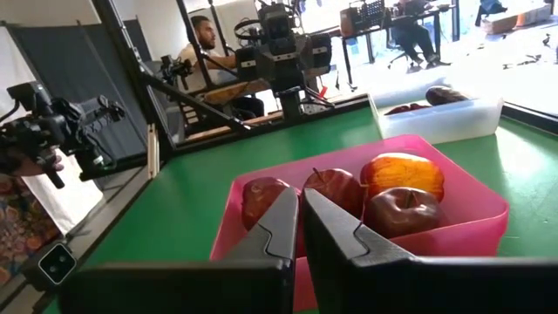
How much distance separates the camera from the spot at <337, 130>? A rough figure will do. about 25 in
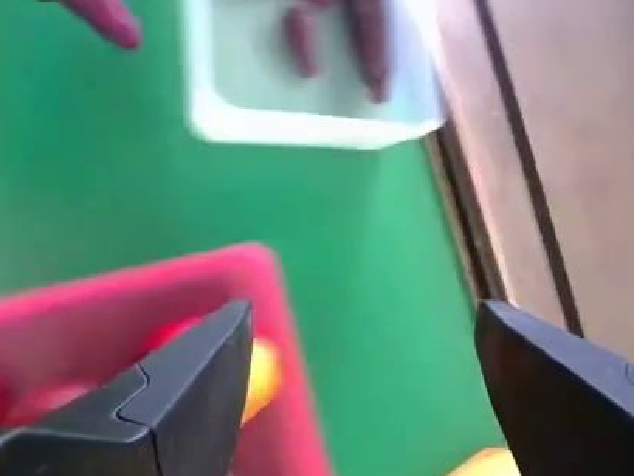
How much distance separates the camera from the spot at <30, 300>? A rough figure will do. about 11 in
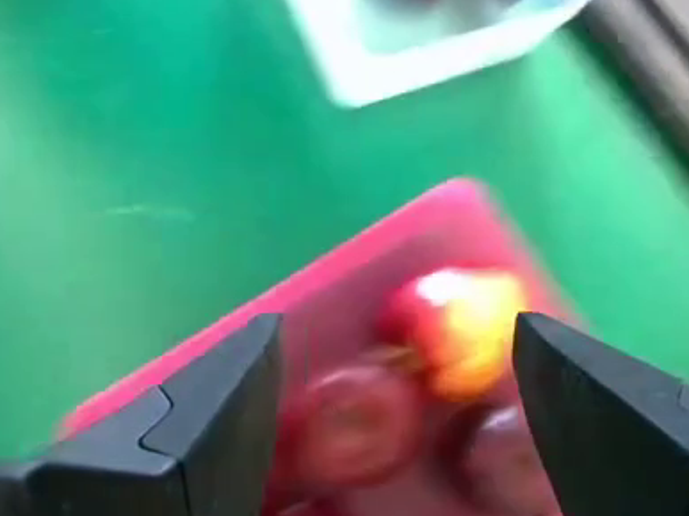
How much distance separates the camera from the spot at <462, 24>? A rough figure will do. about 18 in
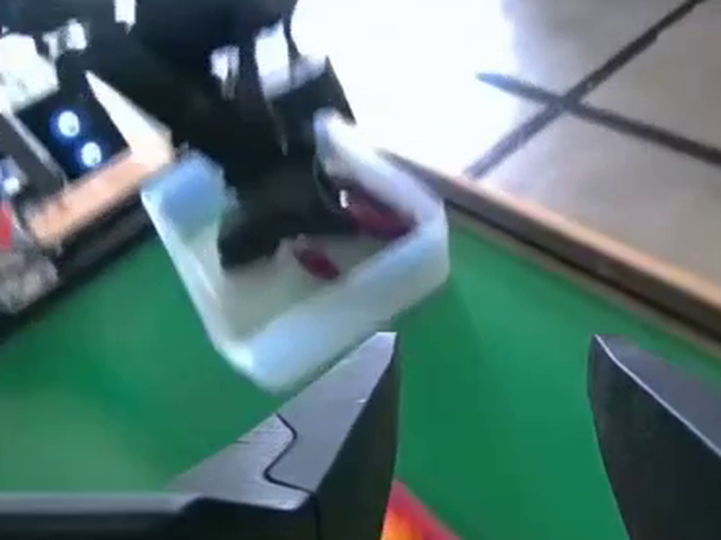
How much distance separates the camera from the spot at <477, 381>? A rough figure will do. about 17 in
